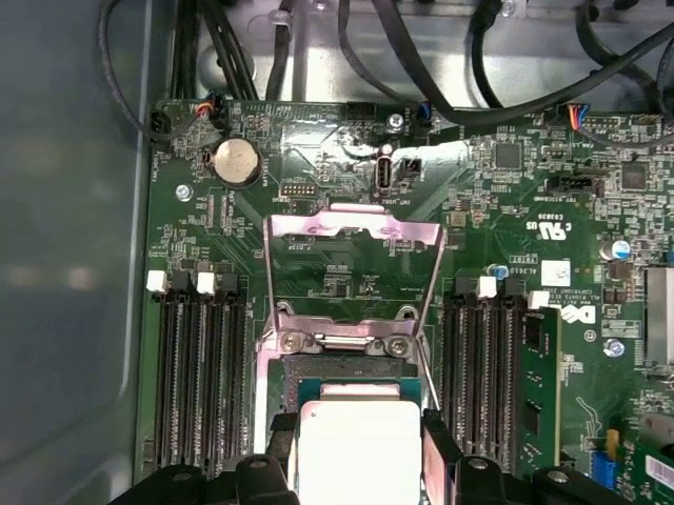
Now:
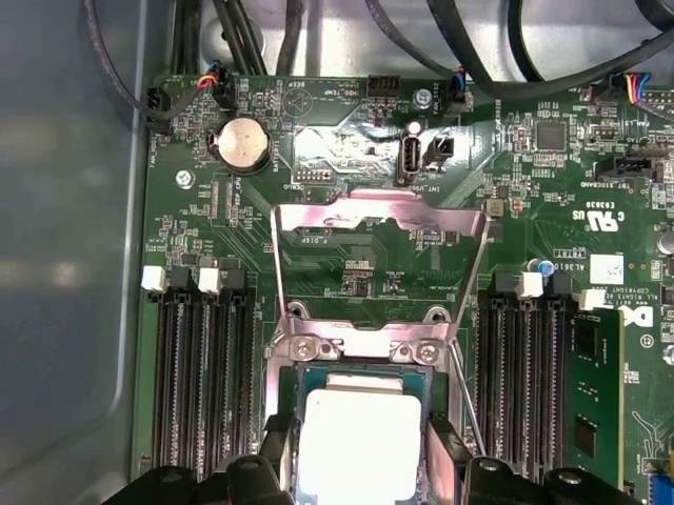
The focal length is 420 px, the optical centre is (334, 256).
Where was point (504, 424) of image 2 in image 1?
[466, 409]
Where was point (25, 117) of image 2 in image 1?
[52, 146]
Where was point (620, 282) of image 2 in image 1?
[567, 284]
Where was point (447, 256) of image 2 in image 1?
[416, 261]
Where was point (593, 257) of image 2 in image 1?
[544, 262]
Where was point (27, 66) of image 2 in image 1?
[54, 103]
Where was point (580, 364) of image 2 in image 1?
[529, 355]
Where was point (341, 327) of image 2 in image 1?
[323, 324]
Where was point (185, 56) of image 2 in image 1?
[184, 80]
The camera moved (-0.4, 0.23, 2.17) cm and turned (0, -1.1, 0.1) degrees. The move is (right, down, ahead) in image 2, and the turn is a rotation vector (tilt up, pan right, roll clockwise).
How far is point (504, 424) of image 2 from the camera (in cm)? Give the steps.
Same point in image 1: (466, 409)
Lens distortion: small
Corrected for the turn = (466, 409) rotated by (0, 1.1, -0.1) degrees = (475, 410)
Shift in x = 475 - 504 = -29 px
Pixels from centre = 475 - 334 = 141 px
Depth = (focal length * move right - pixels from centre * move ahead) / shift = (420 * (-0.4) - 141 * 2.17) / (-29) = (-168 - 305.97) / (-29) = -473.97 / (-29) = 16.3 cm
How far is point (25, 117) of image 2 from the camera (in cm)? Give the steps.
Same point in image 1: (52, 146)
Lens distortion: small
Corrected for the turn = (52, 146) rotated by (0, 1.1, -0.1) degrees = (63, 148)
Shift in x = 63 - 25 = 38 px
Pixels from centre = 63 - 334 = -271 px
Depth = (focal length * move right - pixels from centre * move ahead) / shift = (420 * (-0.4) - (-271) * 2.17) / 38 = (-168 - (-588.07)) / 38 = 420.07 / 38 = 11.1 cm
